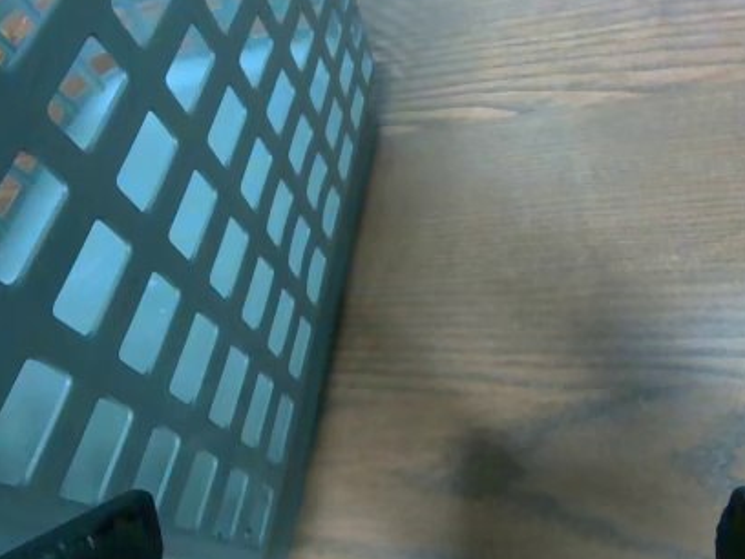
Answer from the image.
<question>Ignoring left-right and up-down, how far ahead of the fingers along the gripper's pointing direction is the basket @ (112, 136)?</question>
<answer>7.0 centimetres</answer>
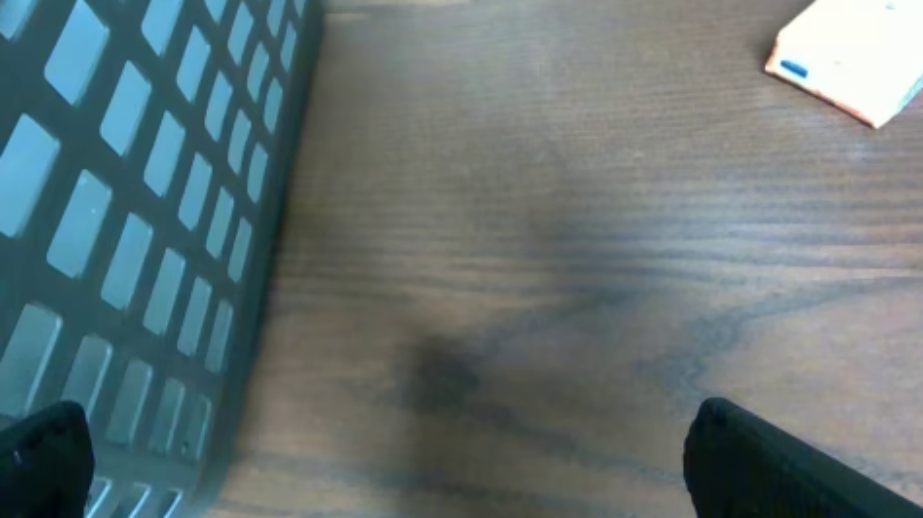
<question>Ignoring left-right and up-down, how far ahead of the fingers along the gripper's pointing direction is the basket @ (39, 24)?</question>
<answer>7.0 centimetres</answer>
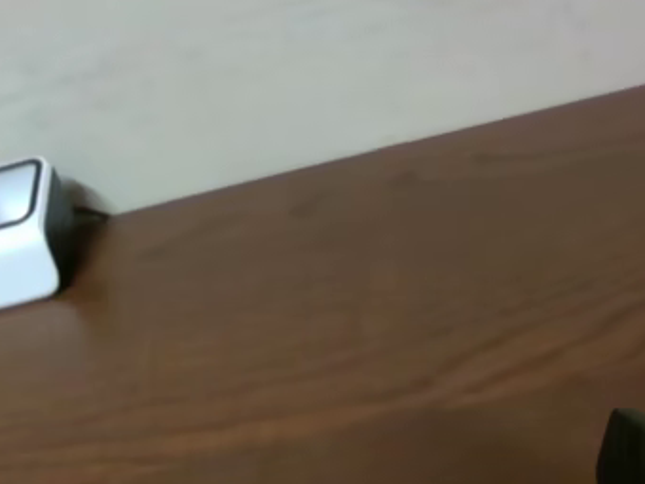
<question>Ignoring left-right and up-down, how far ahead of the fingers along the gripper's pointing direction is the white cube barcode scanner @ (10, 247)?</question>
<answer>36.2 centimetres</answer>
